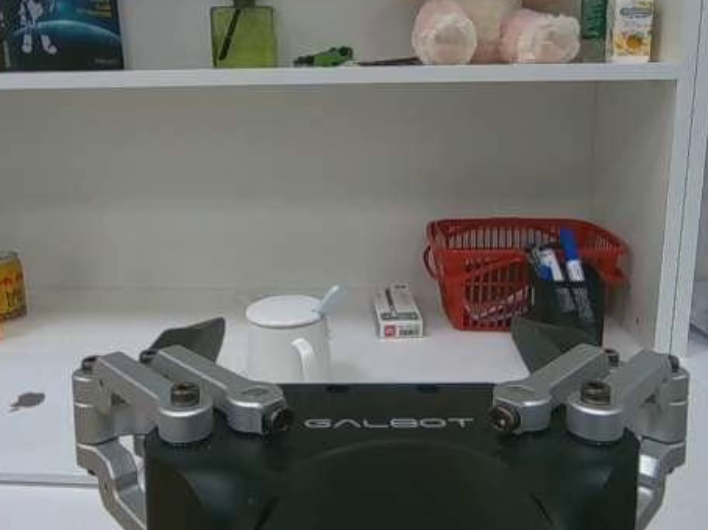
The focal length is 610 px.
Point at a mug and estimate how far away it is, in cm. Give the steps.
Pixel: (289, 329)
Edge pixels: (248, 339), (328, 339)
Size in the image = 328 − 248 = 80 px
Physical size ≈ 8.2 cm
Depth = focal length × physical size ÷ size in the image = 610 × 8.2 ÷ 80 = 62.5 cm
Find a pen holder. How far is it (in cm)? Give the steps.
Pixel: (562, 304)
Edge pixels: (530, 300), (605, 305)
Size in the image = √((605 − 530)² + (305 − 300)²) = 75 px
Physical size ≈ 7.9 cm
Depth = focal length × physical size ÷ size in the image = 610 × 7.9 ÷ 75 = 64.3 cm
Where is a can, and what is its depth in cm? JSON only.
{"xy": [8, 298], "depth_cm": 85.2}
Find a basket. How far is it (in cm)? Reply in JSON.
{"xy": [476, 257], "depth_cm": 76.4}
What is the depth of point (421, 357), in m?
0.73
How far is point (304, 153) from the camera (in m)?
0.94
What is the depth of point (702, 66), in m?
0.66
